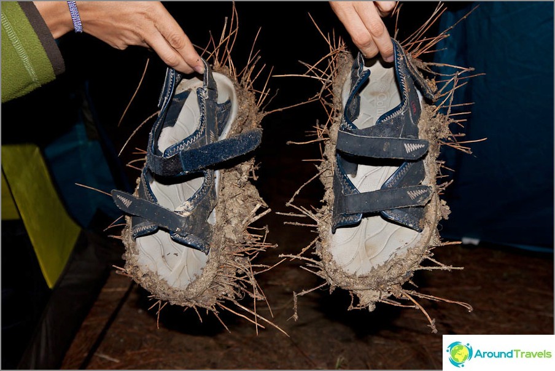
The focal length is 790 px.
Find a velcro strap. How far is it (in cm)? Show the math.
Position in the image: (204, 155)
Edges: (150, 169), (261, 139)
Apparent size = √((261 - 150)² + (169 - 139)²) = 115 px
Physical size ≈ 12.5 cm
Depth = focal length · physical size / apparent size = 790 · 12.5 / 115 = 85.9 cm
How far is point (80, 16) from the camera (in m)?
0.851
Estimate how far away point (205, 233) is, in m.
0.882
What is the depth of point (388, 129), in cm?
87.9
